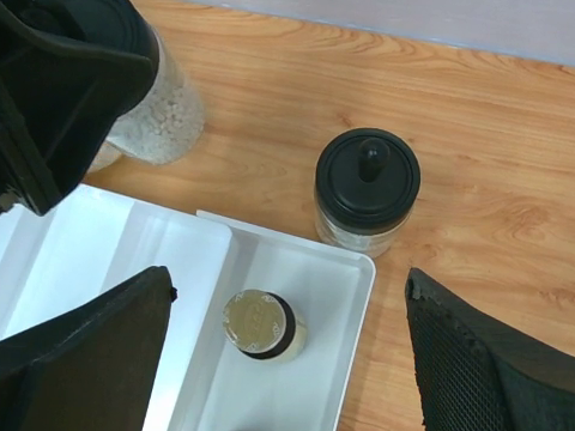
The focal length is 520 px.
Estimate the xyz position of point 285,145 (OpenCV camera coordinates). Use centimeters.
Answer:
(-0.1, -5.8, 42.8)

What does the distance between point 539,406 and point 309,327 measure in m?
0.333

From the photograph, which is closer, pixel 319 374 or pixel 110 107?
pixel 110 107

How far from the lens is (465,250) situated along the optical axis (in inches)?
15.53

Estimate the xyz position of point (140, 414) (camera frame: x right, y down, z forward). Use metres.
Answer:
(-0.035, 0.048, 0.125)

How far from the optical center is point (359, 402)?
370 millimetres

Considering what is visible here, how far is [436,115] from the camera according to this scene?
1.397 feet

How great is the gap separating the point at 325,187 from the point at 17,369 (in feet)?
0.784

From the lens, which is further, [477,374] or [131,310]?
[131,310]

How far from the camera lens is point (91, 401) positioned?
98mm

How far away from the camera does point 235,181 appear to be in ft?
1.385

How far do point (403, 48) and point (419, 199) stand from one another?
13.8 centimetres

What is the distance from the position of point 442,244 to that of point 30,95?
30.9cm

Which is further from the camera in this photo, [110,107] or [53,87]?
[110,107]

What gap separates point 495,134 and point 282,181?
0.180 meters

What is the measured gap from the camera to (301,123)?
1.417 ft

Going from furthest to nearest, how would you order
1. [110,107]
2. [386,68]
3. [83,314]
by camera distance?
[386,68] > [110,107] > [83,314]

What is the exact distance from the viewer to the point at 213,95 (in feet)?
1.459

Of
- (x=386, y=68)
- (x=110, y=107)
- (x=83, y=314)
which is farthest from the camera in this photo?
(x=386, y=68)

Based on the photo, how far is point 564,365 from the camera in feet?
0.252

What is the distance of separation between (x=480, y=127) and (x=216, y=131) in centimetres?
22.0

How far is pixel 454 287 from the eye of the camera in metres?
0.387

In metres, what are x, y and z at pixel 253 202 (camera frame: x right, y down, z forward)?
(-0.027, -0.010, 0.416)
